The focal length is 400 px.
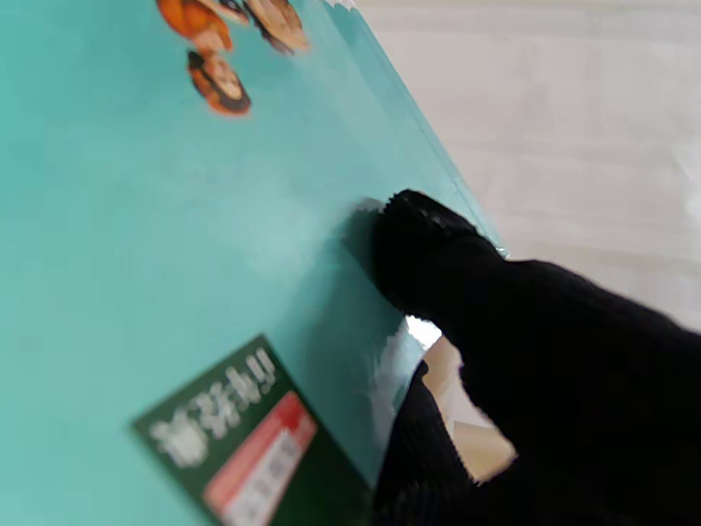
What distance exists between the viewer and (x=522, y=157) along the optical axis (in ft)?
1.70

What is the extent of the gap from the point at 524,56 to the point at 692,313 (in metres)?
0.40

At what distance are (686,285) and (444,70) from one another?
0.43 meters

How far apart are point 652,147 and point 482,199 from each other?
0.723 feet

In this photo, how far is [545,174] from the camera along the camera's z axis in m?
0.52

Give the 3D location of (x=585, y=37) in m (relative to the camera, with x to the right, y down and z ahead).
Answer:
(0.323, -0.308, 0.538)

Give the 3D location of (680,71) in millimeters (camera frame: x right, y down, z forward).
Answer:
(429, -247, 506)

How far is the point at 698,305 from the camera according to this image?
0.50 meters

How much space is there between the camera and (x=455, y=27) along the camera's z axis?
574 millimetres

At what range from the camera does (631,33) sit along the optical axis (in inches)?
20.84

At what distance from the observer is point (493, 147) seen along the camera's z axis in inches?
20.54

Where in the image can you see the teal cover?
(122, 219)

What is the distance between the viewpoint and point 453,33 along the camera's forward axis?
0.57 meters

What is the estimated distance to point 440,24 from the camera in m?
0.58

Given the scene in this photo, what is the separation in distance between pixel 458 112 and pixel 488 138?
54 mm
